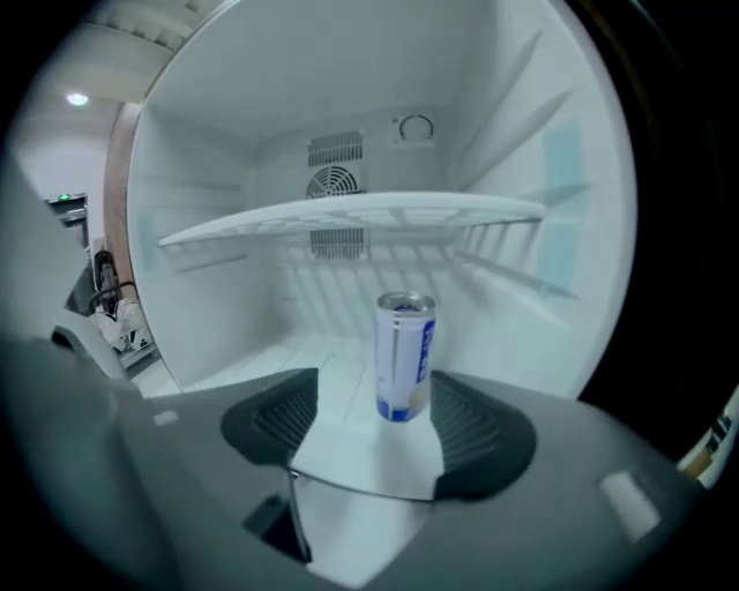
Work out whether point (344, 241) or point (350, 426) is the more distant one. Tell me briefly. Looks like point (344, 241).
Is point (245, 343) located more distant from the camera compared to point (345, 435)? Yes
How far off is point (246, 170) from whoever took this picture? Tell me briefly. 9.3 inches from the camera.
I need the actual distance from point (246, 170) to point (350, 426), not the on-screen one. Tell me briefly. I'd say 16.6 inches.
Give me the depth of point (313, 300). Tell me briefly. Its depth is about 11.7 inches.
